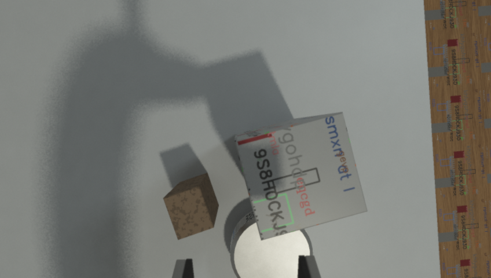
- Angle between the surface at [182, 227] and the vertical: 90 deg
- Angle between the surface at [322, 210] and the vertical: 90 deg
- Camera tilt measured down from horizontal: 87 deg
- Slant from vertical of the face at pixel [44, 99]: 90 deg
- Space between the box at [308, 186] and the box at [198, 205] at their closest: 4 cm
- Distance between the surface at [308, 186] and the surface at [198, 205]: 11 cm
